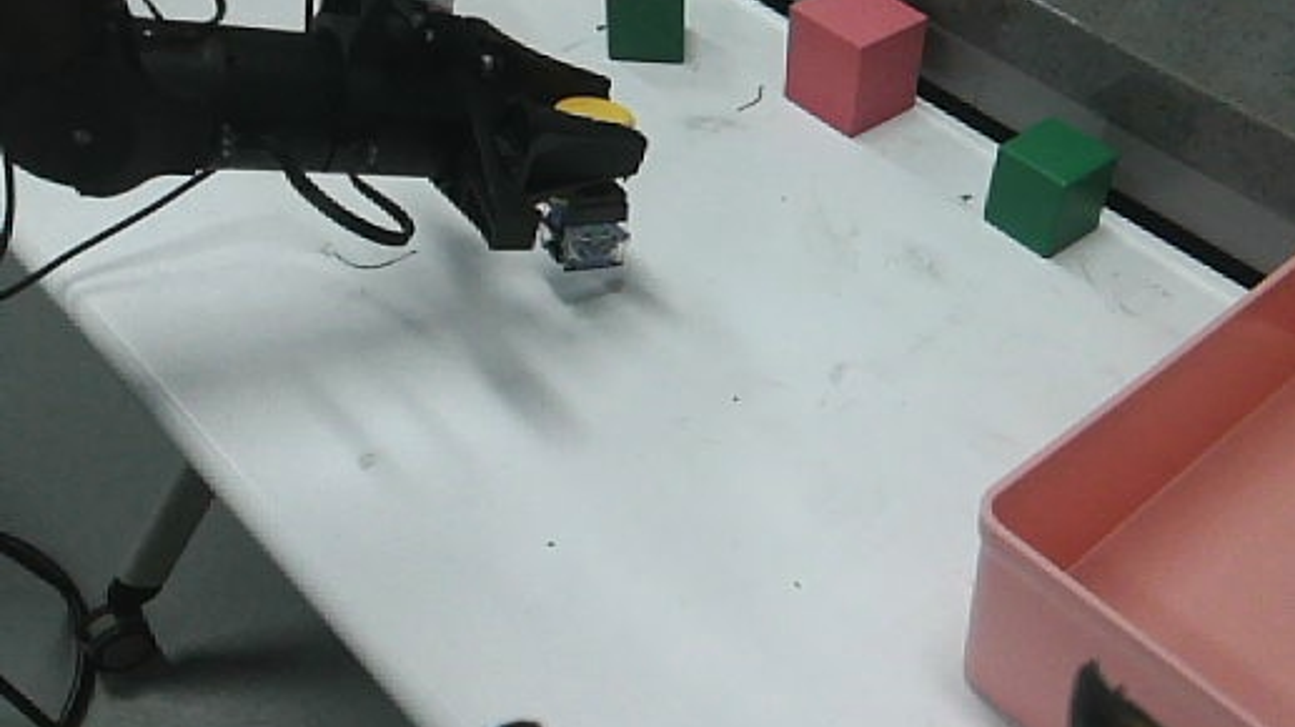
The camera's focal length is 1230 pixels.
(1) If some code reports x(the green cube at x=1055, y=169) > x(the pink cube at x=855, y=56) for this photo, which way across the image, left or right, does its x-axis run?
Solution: right
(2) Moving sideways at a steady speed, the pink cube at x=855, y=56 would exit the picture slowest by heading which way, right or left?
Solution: left
